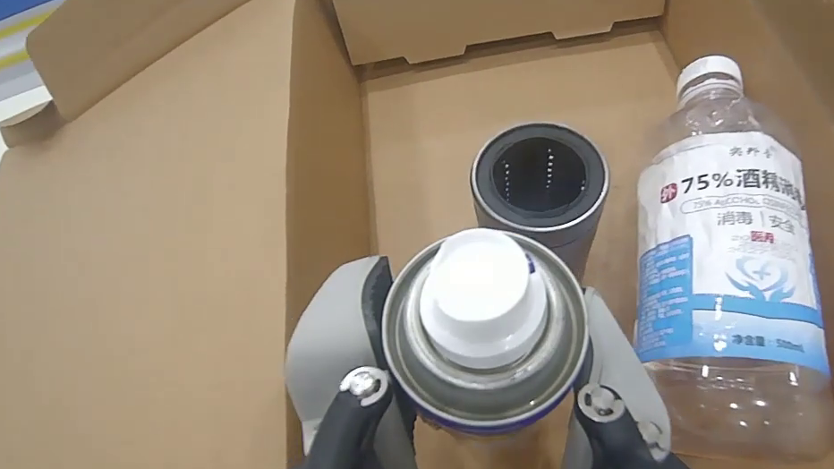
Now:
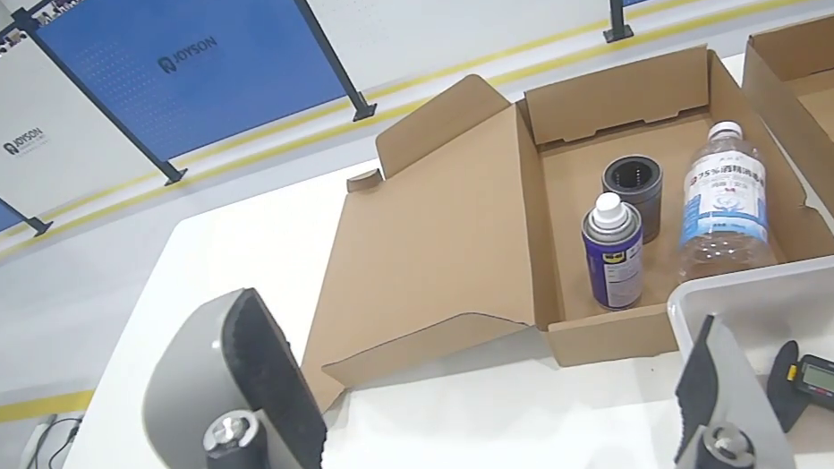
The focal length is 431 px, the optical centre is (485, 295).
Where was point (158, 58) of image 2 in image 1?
out of view
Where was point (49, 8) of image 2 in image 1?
out of view
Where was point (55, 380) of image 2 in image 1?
out of view
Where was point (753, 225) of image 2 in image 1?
[814, 336]
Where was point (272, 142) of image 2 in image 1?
hidden
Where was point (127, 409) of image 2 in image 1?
out of view
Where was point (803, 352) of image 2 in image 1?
out of view
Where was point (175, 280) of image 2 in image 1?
out of view
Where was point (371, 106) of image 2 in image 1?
out of view
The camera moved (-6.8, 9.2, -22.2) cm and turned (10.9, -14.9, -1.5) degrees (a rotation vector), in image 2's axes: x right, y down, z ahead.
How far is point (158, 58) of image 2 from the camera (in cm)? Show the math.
Match in image 1: out of view, so can't triangulate
Depth by eye: about 231.9 cm
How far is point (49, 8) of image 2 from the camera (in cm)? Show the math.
Match in image 1: out of view, so can't triangulate
Depth by eye: about 211.9 cm
